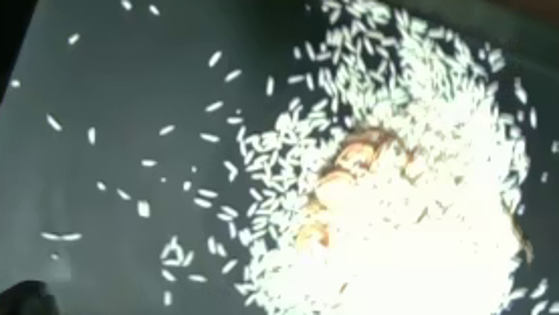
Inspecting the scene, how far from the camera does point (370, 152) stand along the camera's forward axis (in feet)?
0.83

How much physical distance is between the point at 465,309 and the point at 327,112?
0.10 meters

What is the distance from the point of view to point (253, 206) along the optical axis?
0.854 ft

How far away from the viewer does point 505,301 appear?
0.27 metres

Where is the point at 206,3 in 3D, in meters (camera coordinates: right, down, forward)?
(-0.027, -0.059, 0.248)

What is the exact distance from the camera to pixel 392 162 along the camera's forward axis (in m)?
0.25

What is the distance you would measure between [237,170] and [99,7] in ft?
0.26

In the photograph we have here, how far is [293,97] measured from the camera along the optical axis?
25.4 cm

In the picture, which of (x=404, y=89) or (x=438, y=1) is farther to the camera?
(x=404, y=89)

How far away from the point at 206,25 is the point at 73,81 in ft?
0.18

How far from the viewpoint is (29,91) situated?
0.25 metres

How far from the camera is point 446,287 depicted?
0.27 meters

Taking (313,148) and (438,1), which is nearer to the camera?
(438,1)

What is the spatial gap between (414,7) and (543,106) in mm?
68

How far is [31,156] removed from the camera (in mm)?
256

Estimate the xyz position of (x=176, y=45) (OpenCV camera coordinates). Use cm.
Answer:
(-3.9, -4.3, 25.0)

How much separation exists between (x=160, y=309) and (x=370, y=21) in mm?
139

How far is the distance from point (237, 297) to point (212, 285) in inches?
0.42

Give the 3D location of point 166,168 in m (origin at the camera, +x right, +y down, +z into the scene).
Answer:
(-0.043, 0.004, 0.258)

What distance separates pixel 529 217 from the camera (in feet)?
0.87
